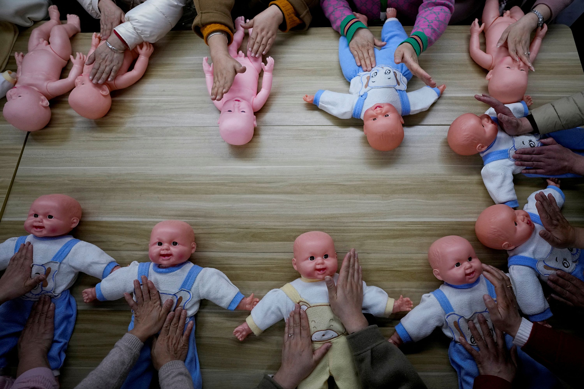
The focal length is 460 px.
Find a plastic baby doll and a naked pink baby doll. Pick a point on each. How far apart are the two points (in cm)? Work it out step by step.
Plastic baby doll: at (377, 90), depth ~ 123.7 cm
Naked pink baby doll: at (241, 92), depth ~ 126.7 cm
Gap across the image ~ 36.5 cm
Depth gap = 126.7 - 123.7 = 3.0 cm
Straight-line distance = sqrt(gap across the image**2 + depth gap**2) = sqrt(36.5**2 + 3.0**2) = 36.6 cm
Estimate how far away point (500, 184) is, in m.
1.17
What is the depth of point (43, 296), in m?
1.12
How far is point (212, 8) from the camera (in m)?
1.31
